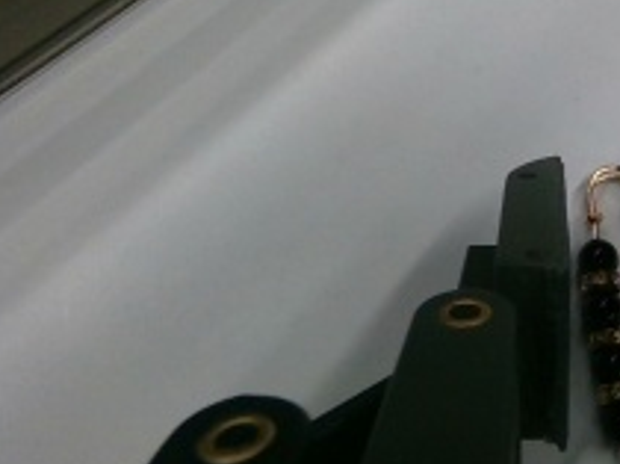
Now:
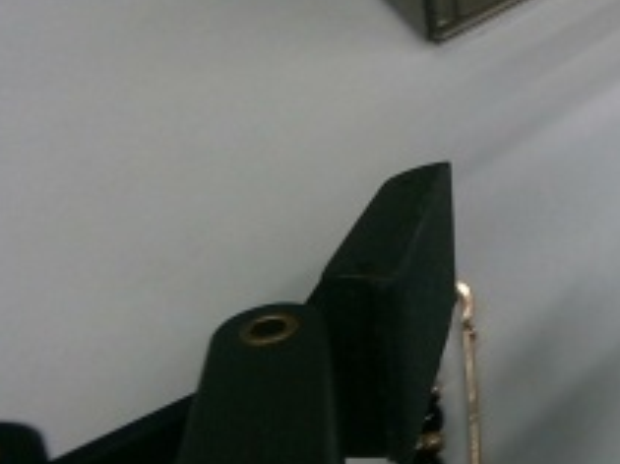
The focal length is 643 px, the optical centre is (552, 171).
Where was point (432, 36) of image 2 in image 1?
out of view
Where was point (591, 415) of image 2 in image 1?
out of view
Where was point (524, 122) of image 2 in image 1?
out of view
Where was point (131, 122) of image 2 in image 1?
out of view
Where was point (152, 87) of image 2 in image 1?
out of view
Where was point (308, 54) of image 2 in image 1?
out of view
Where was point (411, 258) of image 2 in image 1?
on the gripper
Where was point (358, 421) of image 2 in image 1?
on the gripper
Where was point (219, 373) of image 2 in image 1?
on the gripper
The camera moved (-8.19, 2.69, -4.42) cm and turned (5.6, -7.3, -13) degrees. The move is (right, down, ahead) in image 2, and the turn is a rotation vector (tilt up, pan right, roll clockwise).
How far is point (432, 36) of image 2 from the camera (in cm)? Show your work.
In image 1: out of view, so can't triangulate
Depth: about 17.1 cm
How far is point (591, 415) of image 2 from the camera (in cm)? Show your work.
In image 1: out of view, so can't triangulate
Depth: about 13.1 cm
